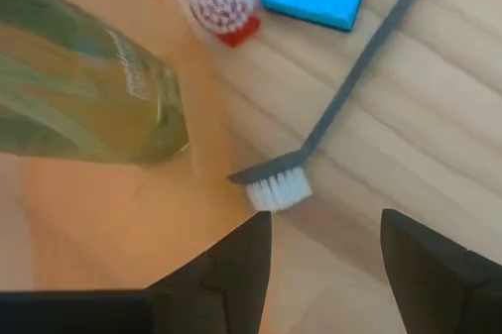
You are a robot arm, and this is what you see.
[request] Where is the red brush near (222, 6) relative to my fingertips, in my own frame?
[reply] Left 5.6 centimeters, then up 8.0 centimeters, then forward 12.0 centimeters.
[request] What is the vertical displacement of the blue sponge near (323, 6) from the gripper axis in the gripper's frame?
[reply] Up 8.0 centimeters.
[request] What forward distance along the approach axis separates the fingertips from the blue sponge near (323, 6)?
[reply] 12.8 centimeters.
